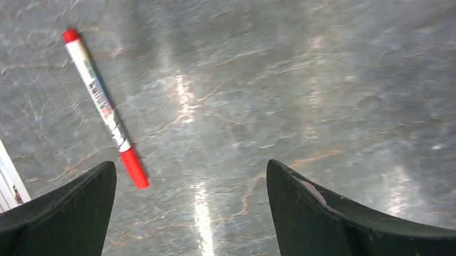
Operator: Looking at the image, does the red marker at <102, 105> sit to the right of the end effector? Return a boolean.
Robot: False
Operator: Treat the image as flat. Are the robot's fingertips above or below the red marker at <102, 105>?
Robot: Below
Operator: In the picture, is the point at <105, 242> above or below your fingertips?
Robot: Below
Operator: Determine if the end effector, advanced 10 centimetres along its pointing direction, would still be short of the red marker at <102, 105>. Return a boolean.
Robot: False
